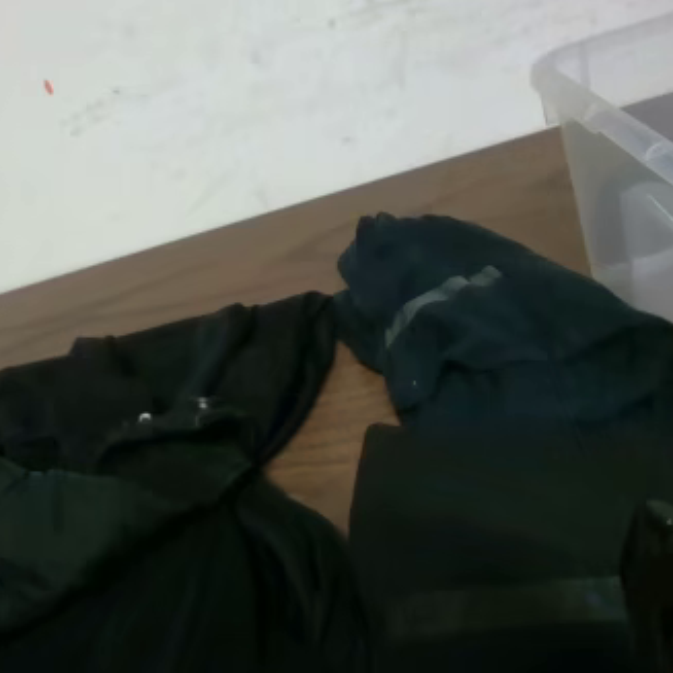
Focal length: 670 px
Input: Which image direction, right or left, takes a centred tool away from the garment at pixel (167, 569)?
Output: Right
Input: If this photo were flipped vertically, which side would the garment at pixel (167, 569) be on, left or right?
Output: Left
